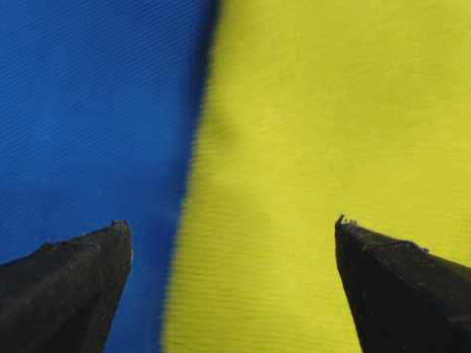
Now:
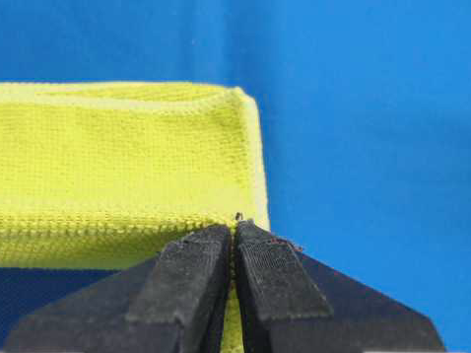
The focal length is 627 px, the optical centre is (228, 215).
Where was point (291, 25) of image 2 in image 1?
out of view
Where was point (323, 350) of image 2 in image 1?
on the gripper
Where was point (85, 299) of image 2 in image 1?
on the gripper
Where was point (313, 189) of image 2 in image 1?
out of view
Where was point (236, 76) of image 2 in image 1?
out of view
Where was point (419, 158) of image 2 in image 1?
out of view
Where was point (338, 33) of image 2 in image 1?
out of view
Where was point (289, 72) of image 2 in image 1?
out of view
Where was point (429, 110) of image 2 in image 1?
out of view
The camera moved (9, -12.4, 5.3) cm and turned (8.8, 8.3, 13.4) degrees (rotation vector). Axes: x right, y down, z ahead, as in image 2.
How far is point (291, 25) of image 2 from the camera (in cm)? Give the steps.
Same point in image 1: out of view, so can't triangulate
Depth ≈ 23.2 cm
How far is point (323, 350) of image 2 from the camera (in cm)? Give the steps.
Same point in image 1: it moves with the camera, so can't triangulate
Depth ≈ 7.2 cm
